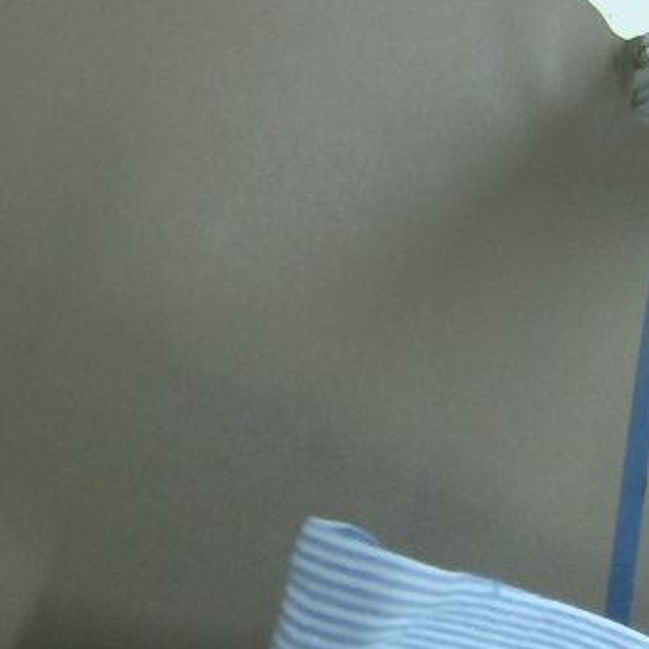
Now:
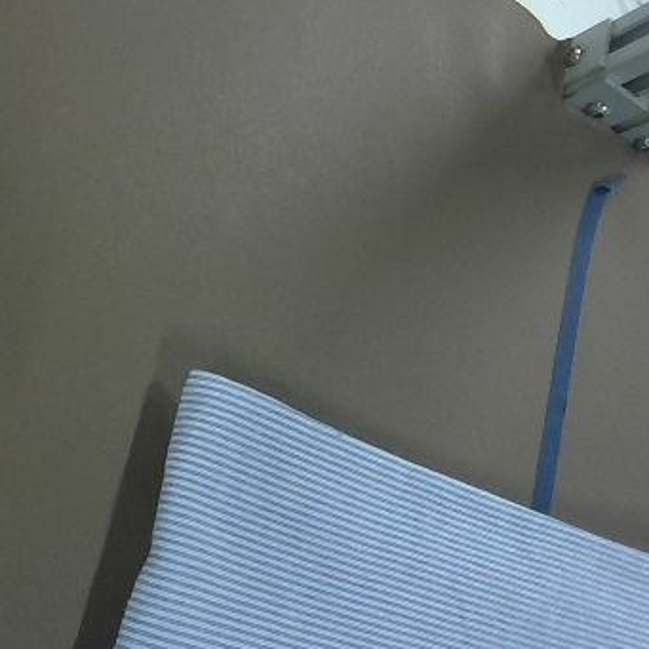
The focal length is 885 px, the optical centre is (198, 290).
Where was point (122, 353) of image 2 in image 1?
[63, 400]
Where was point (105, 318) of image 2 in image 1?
[41, 354]
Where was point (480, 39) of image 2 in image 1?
[533, 33]
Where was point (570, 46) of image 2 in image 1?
[640, 44]
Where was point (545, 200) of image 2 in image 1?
[614, 228]
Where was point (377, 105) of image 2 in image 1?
[407, 103]
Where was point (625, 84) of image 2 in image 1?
out of view
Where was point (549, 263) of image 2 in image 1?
[620, 305]
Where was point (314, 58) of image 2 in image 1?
[329, 43]
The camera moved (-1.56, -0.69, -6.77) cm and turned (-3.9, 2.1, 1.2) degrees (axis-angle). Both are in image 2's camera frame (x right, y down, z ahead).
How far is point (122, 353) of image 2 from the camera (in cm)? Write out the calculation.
In image 1: (63, 400)
Lens distortion: small
With the camera's turn undone = (63, 400) rotated by (3.9, -2.1, -1.2) degrees = (32, 343)
Disparity in x = 32 - 122 = -90 px
Pixels from centre = 32 - 198 = -166 px
Depth = (focal length * move right - pixels from centre * move ahead) / disparity = (885 * (-1.56) - (-166) * (-6.77)) / (-90) = (-1380.6 - 1123.82) / (-90) = -2504.42 / (-90) = 27.8 cm
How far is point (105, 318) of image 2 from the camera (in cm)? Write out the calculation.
In image 1: (41, 354)
Lens distortion: small
With the camera's turn undone = (41, 354) rotated by (3.9, -2.1, -1.2) degrees = (9, 298)
Disparity in x = 9 - 105 = -96 px
Pixels from centre = 9 - 198 = -189 px
Depth = (focal length * move right - pixels from centre * move ahead) / disparity = (885 * (-1.56) - (-189) * (-6.77)) / (-96) = (-1380.6 - 1279.53) / (-96) = -2660.13 / (-96) = 27.7 cm
